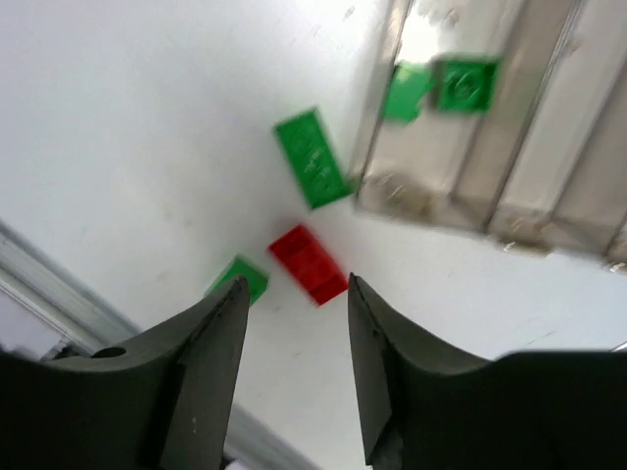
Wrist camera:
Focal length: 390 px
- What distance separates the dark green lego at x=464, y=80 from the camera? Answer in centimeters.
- ~22.5 centimeters.
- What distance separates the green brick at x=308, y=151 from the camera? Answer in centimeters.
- ~25.8 centimeters.
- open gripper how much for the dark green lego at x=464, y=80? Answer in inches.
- ~1.3 inches.
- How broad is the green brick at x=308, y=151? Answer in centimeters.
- ~2.8 centimeters.
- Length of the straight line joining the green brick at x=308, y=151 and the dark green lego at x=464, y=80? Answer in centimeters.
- ~10.5 centimeters.
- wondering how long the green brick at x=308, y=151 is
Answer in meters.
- ~0.062 meters.
